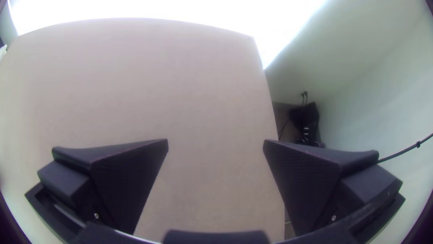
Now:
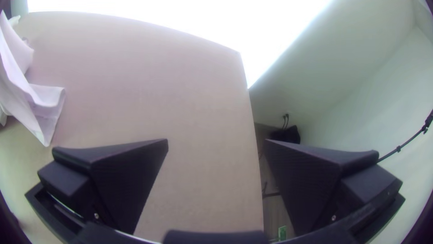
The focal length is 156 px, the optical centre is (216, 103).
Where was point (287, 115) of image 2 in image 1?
[305, 93]
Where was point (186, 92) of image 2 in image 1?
[194, 106]
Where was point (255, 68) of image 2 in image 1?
[270, 49]
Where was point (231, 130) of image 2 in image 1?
[251, 144]
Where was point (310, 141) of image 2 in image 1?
[330, 119]
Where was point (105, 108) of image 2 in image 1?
[104, 144]
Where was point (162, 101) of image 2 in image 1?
[167, 124]
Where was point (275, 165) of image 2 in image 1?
on the gripper
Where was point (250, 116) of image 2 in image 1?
[271, 122]
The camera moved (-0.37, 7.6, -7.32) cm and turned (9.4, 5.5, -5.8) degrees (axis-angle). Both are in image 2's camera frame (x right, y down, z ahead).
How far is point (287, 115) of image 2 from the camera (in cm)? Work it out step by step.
Match in image 1: (305, 93)
Lens distortion: too large to triangulate
Depth ~ 132.3 cm
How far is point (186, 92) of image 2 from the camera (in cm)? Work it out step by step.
Match in image 1: (194, 106)
Lens distortion: small
With the camera's turn undone = (194, 106) rotated by (-9.4, -5.5, 5.8) degrees = (176, 129)
Shift in y = 129 - 92 = 37 px
Pixels from centre = 129 - 103 = 26 px
Depth = (focal length * move down - pixels from centre * move ahead) / shift = (156 * 7.6 - 26 * (-7.32)) / 37 = (1185.6 - (-190.32)) / 37 = 1375.92 / 37 = 37.2 cm
